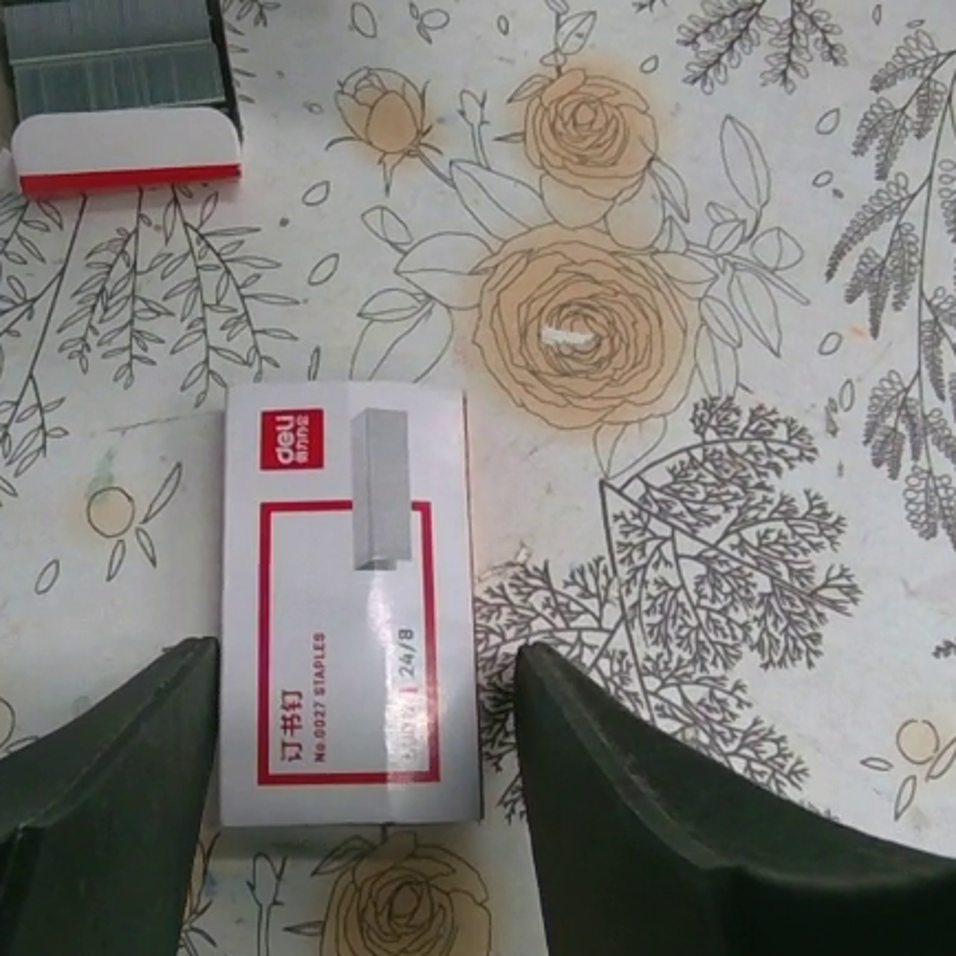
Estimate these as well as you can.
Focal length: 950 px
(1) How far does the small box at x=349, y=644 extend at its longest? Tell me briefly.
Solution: The estimate for the length of the small box at x=349, y=644 is 67 millimeters.
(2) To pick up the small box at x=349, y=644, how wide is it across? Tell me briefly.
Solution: The small box at x=349, y=644 has a width of 37 millimeters.
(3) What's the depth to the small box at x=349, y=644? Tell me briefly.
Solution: Seen from the camera, the small box at x=349, y=644 lies at a depth of 142 millimeters.
